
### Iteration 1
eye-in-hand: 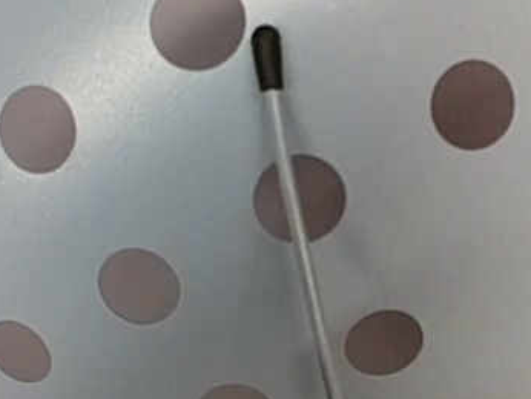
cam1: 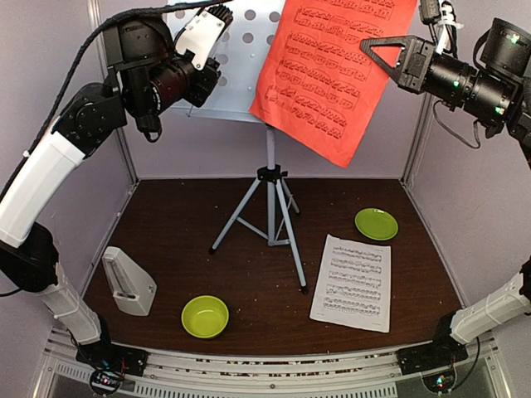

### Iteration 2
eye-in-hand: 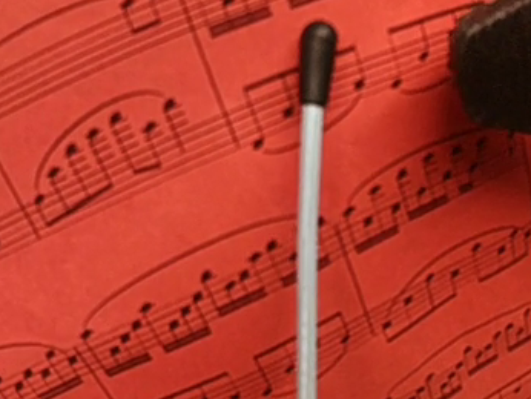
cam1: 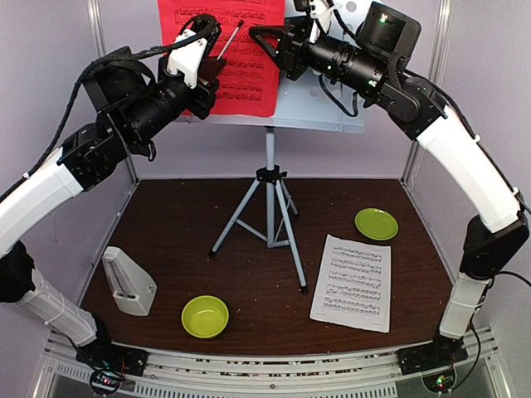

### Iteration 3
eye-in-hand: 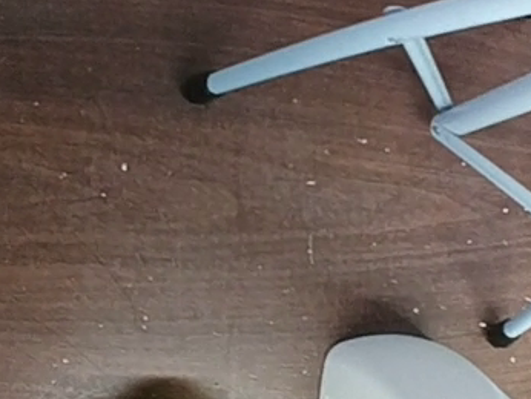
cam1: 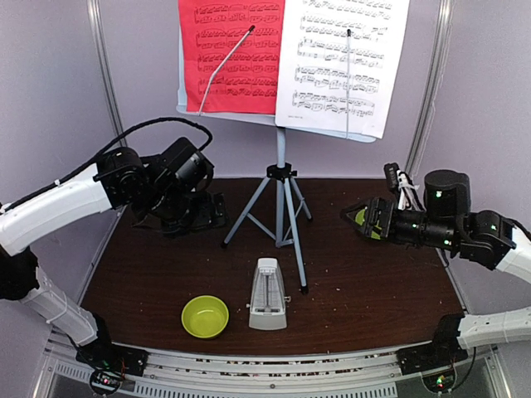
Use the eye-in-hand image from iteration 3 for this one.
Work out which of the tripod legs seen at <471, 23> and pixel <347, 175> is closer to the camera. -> tripod legs seen at <471, 23>
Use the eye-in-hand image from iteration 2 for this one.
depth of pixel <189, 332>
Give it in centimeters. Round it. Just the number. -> 9
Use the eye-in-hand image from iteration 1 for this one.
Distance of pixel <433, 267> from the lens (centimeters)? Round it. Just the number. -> 12
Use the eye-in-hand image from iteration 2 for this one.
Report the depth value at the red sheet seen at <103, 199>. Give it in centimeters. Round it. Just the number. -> 8
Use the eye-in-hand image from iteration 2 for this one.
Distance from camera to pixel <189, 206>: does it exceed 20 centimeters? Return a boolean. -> False
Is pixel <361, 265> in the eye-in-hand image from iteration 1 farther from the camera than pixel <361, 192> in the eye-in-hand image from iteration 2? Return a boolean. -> True
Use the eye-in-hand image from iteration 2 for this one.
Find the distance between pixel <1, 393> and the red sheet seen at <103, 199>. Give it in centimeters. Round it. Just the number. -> 4
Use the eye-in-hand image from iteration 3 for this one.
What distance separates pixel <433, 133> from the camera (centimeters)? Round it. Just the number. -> 33
